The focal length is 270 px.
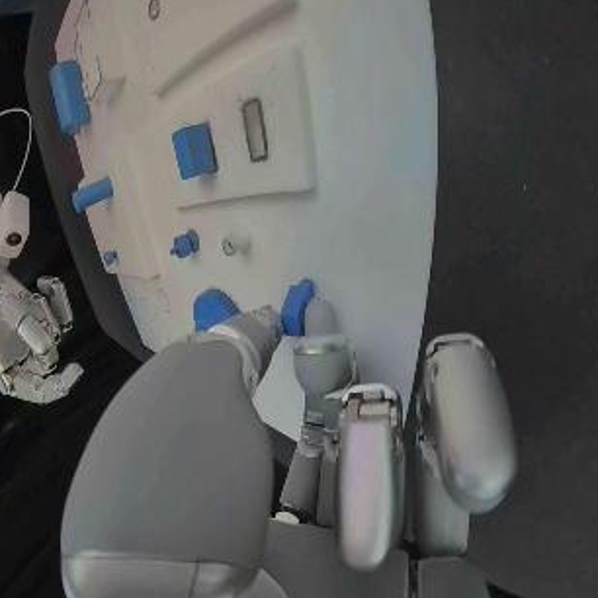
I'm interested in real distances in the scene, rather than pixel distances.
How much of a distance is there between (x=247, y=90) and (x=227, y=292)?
0.369ft

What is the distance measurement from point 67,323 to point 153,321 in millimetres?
106

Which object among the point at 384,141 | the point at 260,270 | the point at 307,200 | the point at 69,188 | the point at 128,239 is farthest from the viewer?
the point at 69,188

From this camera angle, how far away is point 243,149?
127mm

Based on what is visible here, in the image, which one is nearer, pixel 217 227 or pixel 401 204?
pixel 401 204

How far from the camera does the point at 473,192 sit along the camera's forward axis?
0.091 meters

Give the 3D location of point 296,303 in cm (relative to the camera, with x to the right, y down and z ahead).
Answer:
(-0.2, 0.2, 13.4)

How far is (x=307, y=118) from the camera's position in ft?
0.359

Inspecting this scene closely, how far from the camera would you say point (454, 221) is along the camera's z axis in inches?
3.88

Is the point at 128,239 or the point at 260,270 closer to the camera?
the point at 260,270

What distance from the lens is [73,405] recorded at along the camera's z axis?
2.655 feet

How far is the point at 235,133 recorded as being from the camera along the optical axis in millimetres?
125

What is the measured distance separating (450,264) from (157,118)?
19.5 cm

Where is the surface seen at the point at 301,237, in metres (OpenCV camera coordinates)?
(0.002, -0.026, 0.138)

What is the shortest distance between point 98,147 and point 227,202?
0.646 feet

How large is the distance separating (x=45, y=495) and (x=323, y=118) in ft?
3.417

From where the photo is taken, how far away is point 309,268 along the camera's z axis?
0.143 metres

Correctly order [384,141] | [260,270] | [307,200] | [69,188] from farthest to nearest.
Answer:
1. [69,188]
2. [260,270]
3. [307,200]
4. [384,141]

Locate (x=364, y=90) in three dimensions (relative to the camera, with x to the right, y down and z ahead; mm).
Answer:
(27, -68, 96)

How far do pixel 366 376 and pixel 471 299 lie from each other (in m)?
0.068

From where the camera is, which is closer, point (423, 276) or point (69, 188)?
point (423, 276)

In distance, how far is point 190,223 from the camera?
7.27 inches

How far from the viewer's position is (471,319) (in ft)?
0.352
